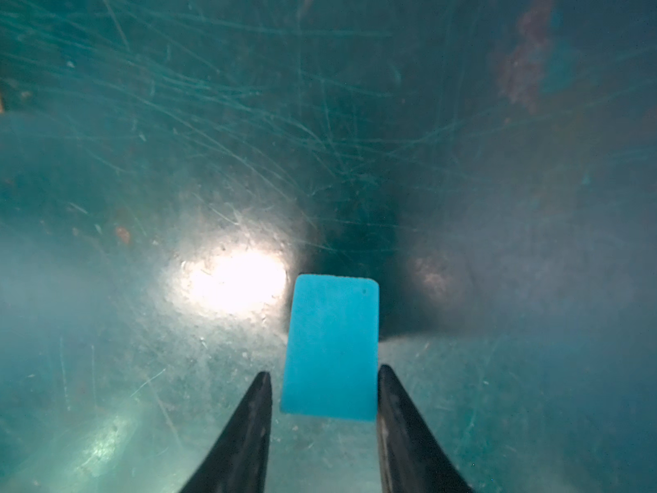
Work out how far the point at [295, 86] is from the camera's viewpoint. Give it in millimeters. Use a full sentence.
The point at [295, 86] lies at roughly 76 millimeters from the camera.
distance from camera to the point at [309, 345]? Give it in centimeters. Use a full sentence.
The point at [309, 345] lies at roughly 8.9 centimeters from the camera.
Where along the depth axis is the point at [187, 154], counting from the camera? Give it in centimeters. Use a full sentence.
The point at [187, 154] lies at roughly 8.5 centimeters from the camera.
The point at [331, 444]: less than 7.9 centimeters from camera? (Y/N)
N.
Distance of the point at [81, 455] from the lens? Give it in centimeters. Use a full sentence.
From the lens, the point at [81, 455] is about 15.5 centimeters away.
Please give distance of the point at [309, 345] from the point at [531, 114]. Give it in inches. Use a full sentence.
Going straight from the point at [309, 345] to the point at [531, 114] covers 3.5 inches.
